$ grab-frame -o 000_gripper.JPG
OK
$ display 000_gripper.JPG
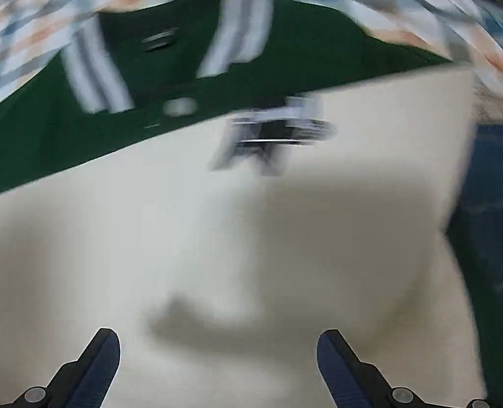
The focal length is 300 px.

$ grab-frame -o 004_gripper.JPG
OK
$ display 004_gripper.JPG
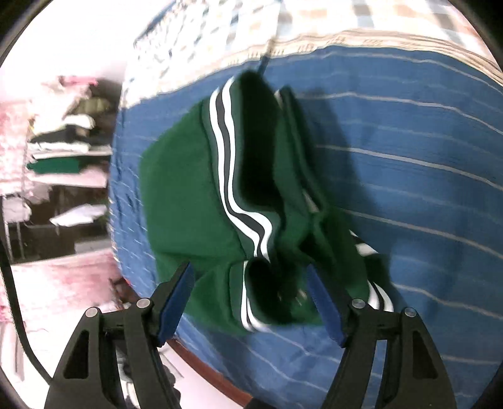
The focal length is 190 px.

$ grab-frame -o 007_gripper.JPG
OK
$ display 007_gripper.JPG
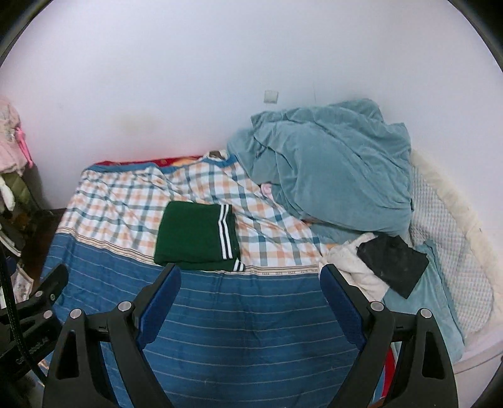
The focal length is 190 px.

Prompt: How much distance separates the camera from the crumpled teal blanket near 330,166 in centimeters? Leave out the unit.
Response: 86.8

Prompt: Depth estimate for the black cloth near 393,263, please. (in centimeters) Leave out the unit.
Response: 77.7

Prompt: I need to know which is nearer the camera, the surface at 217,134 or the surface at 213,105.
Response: surface at 213,105

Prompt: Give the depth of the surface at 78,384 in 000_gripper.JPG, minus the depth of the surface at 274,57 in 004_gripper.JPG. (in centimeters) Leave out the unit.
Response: -14.7

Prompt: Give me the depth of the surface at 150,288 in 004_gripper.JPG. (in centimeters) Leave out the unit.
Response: 54.3

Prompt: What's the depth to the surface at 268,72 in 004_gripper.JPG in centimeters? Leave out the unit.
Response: 22.3

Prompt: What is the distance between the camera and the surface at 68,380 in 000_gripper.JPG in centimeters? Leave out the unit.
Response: 6.4

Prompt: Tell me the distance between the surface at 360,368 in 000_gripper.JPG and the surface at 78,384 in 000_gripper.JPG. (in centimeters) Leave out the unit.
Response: 8.7

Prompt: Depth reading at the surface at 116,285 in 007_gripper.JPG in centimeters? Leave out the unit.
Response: 69.2

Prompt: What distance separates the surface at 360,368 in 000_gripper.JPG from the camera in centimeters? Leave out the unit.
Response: 8.0

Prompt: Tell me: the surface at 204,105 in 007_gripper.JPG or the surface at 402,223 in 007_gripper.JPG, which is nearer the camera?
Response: surface at 402,223 in 007_gripper.JPG

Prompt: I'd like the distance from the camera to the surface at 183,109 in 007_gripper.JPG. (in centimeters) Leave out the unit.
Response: 103.6

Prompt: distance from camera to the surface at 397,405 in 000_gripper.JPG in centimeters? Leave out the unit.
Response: 6.1

